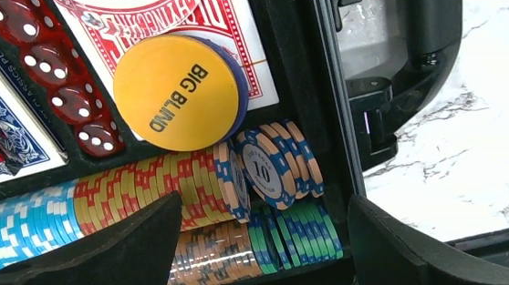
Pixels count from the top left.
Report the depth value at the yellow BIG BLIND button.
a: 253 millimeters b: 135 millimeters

b

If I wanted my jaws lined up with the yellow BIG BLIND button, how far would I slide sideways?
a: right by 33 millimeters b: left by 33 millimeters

b

